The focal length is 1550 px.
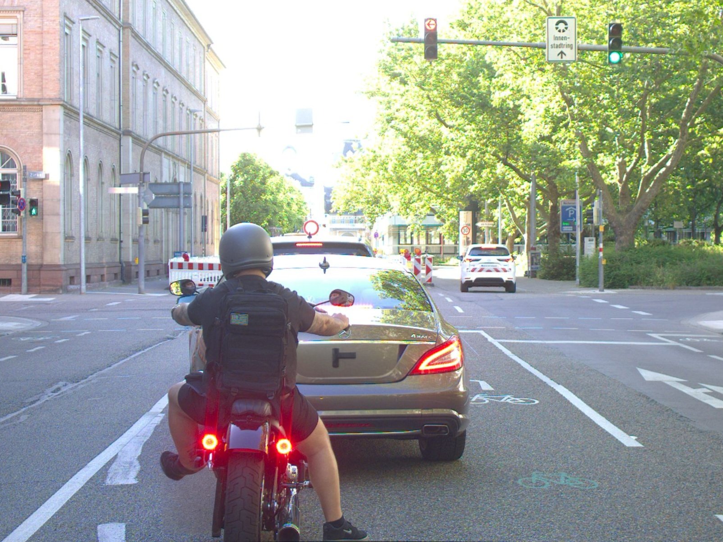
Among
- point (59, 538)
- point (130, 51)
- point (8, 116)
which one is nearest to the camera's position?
point (59, 538)

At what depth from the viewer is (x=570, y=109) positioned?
5537cm

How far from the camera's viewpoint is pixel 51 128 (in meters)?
48.3

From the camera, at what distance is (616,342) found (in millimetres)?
24961

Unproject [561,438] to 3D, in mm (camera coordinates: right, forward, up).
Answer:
(1578, 12244, -1318)

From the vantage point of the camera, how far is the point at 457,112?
75848mm

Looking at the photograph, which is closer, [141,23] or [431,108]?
[141,23]

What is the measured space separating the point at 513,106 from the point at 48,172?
27098mm

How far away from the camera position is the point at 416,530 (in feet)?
27.4

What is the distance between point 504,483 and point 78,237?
4026 centimetres

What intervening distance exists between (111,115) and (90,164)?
14.5 feet

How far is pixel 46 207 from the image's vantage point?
158 ft

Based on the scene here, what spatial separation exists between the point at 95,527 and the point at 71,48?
41.3 m

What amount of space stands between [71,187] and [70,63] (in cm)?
384

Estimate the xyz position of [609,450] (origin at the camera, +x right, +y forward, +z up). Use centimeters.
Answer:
(186, 1160, -134)

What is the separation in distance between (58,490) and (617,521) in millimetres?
3499

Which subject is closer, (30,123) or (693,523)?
(693,523)

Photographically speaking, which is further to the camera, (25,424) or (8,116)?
(8,116)

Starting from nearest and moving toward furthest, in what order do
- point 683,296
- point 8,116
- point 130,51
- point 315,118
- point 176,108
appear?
1. point 683,296
2. point 8,116
3. point 315,118
4. point 130,51
5. point 176,108

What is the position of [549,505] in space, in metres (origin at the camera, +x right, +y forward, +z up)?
(1.10, 9.09, -1.37)

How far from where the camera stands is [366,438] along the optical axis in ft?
32.4

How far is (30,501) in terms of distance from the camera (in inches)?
367

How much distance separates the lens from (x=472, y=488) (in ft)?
31.8
